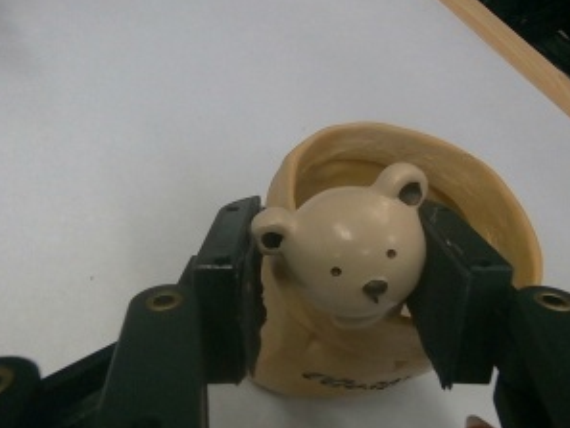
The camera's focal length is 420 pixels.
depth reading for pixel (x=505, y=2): 52.8 in
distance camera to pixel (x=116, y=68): 8.8 in
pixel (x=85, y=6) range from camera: 9.6 in
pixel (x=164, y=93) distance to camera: 8.7 in
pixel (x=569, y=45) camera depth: 70.0 in
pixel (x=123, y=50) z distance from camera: 9.1 in
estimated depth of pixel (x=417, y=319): 3.3 in
